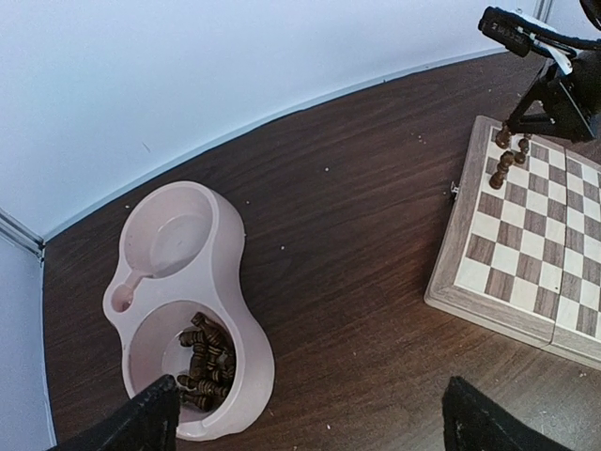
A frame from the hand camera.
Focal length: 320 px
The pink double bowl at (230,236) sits twenty-seven centimetres from the gripper's fingertips.
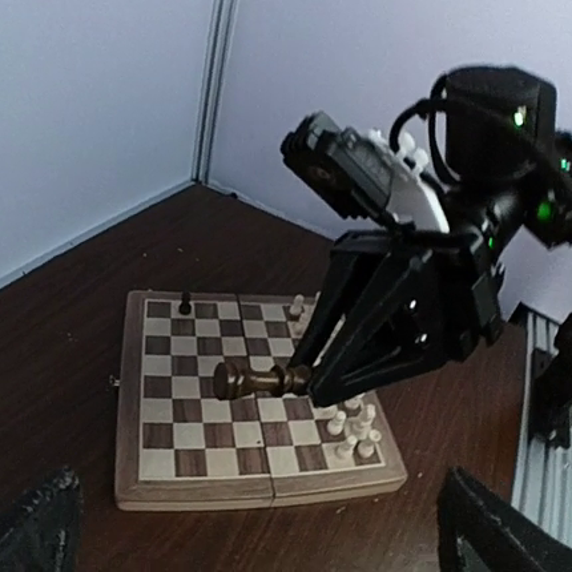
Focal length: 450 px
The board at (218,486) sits thirty-two centimetres from the gripper's fingertips.
